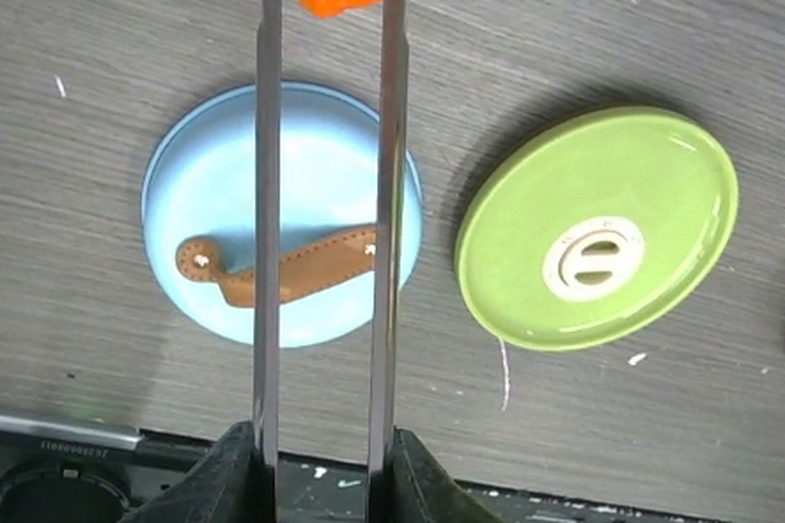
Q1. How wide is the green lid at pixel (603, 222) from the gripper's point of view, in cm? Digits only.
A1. 11

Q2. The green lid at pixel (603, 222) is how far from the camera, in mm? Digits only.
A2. 283

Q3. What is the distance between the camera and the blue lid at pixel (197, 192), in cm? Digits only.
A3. 24

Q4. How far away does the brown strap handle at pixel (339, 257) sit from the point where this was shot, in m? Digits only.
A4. 0.26

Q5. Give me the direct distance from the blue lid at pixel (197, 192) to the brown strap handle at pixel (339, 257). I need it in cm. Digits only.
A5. 6

